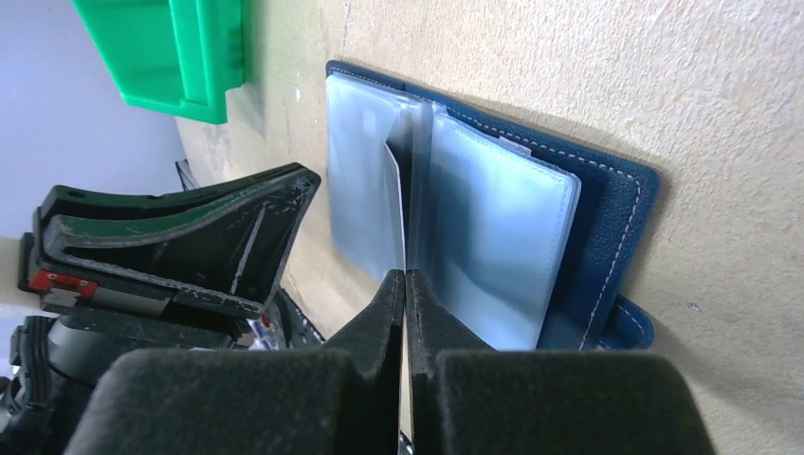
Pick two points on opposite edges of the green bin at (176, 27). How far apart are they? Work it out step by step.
Real size ≈ 9.9 cm
Opposite edges: (104, 61), (242, 61)
Apparent size = 242 - 104 = 138 px
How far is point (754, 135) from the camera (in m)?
0.086
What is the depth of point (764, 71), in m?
0.081
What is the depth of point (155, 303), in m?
0.183
